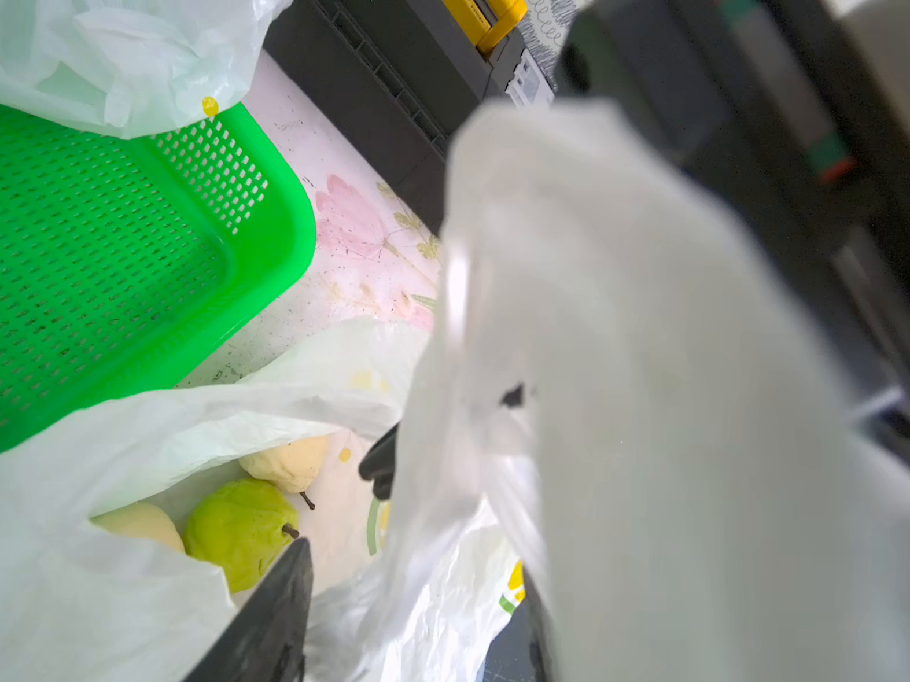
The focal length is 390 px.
Figure out whether the green basket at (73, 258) lies left or right of the hand.
left
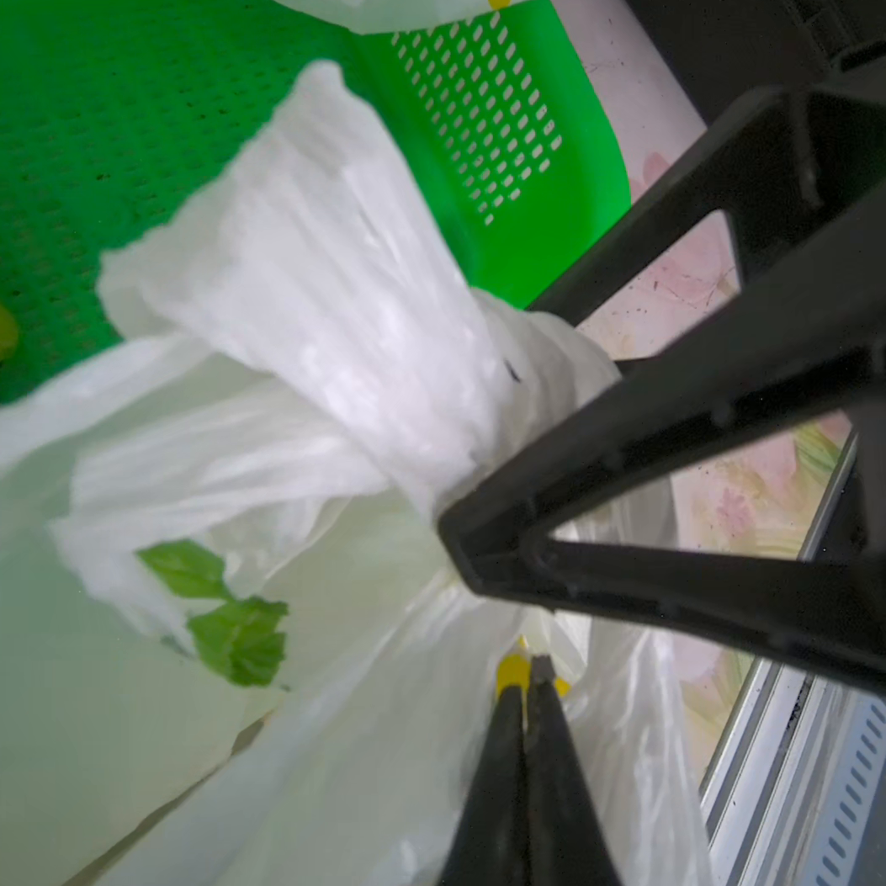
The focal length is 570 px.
Figure out whether the green basket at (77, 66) lies left or right of the hand.
left
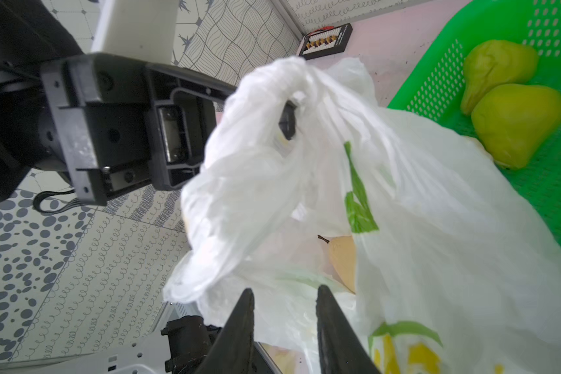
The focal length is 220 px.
Figure out whether the green basket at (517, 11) lies left or right of the hand.
right
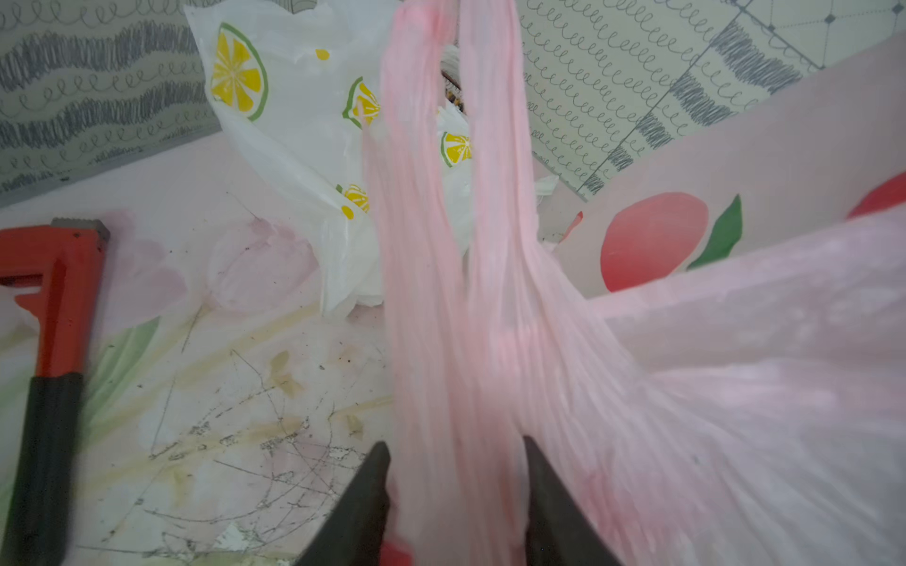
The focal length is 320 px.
Figure out whether the lemon-print bag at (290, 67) lies left or right of the hand.
left
